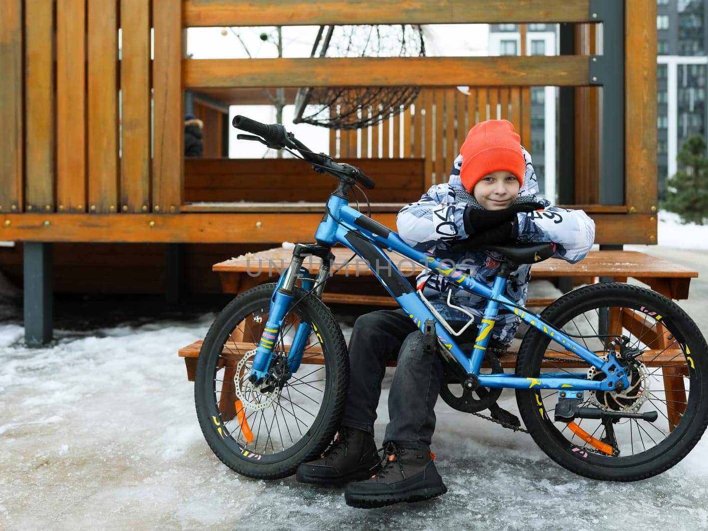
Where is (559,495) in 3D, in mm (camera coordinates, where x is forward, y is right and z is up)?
(2080, 599, -669)

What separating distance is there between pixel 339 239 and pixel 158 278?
4.35 metres

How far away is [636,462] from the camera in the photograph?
217 centimetres

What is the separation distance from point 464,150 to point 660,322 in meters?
0.81

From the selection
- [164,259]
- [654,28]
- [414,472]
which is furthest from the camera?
[164,259]

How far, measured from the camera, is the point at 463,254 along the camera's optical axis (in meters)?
2.34

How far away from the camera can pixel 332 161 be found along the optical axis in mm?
2204

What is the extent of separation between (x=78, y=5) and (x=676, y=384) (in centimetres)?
363

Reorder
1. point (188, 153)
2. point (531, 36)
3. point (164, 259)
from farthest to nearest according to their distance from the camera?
point (531, 36) → point (188, 153) → point (164, 259)

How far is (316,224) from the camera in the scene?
398 centimetres

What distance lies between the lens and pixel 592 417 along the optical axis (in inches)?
85.2

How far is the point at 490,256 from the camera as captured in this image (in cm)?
229

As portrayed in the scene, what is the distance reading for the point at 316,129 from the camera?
9746 millimetres

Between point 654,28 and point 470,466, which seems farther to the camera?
point 654,28

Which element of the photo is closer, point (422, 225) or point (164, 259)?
point (422, 225)

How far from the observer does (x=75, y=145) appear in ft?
13.4

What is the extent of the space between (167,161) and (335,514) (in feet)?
8.57

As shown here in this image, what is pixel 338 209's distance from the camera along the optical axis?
88.1 inches

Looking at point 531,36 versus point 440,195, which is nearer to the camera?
point 440,195

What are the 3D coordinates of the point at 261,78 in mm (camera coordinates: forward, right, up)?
(3963, -508, 1033)

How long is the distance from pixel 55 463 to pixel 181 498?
0.56 meters

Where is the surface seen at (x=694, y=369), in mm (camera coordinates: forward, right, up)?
(2176, 1038, -317)

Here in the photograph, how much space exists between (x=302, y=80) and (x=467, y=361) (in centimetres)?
227
